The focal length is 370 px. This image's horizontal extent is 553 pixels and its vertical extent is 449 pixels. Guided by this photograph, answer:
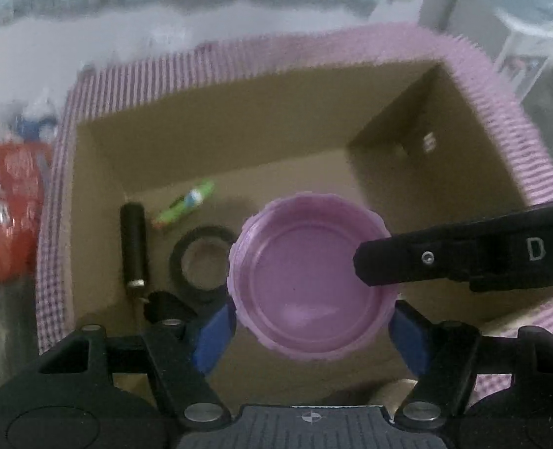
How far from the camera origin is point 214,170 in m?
0.322

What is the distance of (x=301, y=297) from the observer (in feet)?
0.475

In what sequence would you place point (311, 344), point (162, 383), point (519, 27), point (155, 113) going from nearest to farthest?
point (162, 383)
point (311, 344)
point (155, 113)
point (519, 27)

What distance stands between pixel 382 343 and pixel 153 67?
39.2cm

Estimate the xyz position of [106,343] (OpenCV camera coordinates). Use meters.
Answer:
(-0.047, 0.032, 0.088)

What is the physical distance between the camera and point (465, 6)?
2.218 ft

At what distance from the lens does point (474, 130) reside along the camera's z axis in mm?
244

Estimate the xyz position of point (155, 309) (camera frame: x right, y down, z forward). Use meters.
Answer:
(-0.097, 0.067, 0.275)

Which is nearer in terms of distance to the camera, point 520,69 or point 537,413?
point 537,413

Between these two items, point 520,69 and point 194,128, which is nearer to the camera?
point 194,128

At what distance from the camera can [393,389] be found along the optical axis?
216mm

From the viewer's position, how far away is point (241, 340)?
0.899 feet

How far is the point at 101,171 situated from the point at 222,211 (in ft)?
0.358

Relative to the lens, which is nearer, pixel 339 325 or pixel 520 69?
pixel 339 325

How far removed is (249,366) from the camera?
265 mm

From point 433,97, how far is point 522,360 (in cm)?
26.4

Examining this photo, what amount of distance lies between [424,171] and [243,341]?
222mm

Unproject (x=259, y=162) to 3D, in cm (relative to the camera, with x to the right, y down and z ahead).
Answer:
(-1.6, -5.6, 32.9)

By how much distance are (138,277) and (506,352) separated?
25.6cm

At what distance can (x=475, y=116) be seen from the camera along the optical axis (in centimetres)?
23.9

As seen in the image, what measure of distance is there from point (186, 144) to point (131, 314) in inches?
5.53

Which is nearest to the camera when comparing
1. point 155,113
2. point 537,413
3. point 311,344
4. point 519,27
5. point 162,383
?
point 537,413

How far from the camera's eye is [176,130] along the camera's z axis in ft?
0.872
